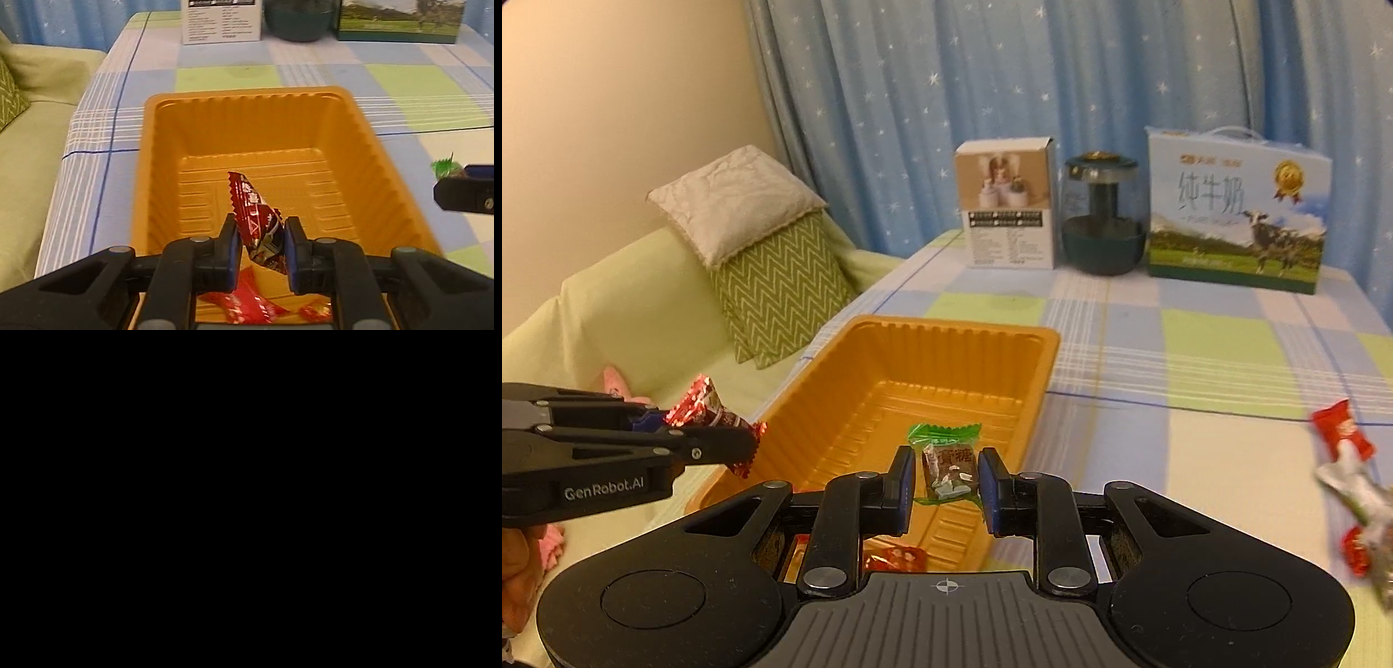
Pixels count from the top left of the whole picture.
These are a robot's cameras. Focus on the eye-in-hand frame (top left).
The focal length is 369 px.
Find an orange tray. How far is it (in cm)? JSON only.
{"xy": [249, 108], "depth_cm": 38.0}
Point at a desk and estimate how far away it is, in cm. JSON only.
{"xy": [422, 79], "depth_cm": 55.5}
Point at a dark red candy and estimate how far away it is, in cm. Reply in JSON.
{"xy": [256, 222], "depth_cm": 13.5}
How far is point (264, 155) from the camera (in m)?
0.400
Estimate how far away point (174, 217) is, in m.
0.312
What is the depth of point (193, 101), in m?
0.365
